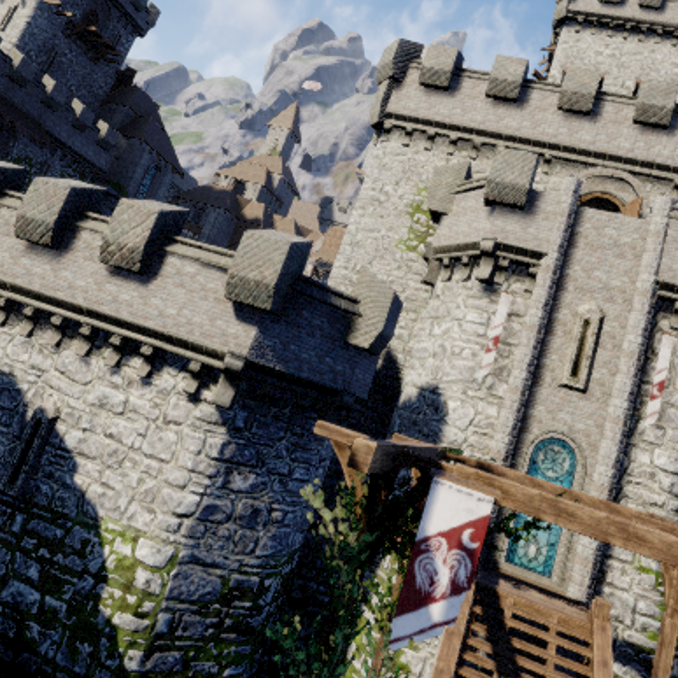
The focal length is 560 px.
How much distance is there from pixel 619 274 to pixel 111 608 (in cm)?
1653

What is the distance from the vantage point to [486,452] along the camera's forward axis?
16.9 meters

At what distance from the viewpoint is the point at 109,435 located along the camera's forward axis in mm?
15877

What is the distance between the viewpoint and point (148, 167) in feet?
182

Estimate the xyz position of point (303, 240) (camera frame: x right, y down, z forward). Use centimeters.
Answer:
(-88, -265, 1495)

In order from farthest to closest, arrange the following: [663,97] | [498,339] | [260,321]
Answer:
[663,97] → [498,339] → [260,321]

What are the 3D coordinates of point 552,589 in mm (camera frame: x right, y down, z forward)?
(5889, 6777, 15438)

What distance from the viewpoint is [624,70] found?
3191 centimetres

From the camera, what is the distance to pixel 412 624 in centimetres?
725

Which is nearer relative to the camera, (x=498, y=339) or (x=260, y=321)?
(x=260, y=321)

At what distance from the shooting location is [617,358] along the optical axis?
16225 mm

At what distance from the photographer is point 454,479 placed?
7.40 meters

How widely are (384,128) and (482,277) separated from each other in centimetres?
977

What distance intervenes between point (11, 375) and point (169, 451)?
543 centimetres

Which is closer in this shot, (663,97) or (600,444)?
(600,444)

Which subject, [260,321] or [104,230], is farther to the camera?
[104,230]

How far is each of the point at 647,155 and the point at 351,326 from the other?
46.0 feet

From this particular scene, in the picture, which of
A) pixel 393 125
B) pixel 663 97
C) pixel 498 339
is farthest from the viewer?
pixel 393 125

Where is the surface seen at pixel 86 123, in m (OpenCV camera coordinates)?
(-20.15, -17.62, 46.69)

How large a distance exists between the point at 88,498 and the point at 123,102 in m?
49.5

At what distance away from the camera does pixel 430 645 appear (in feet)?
54.0

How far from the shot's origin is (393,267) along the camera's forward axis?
22.4m

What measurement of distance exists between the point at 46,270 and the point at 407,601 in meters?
14.2
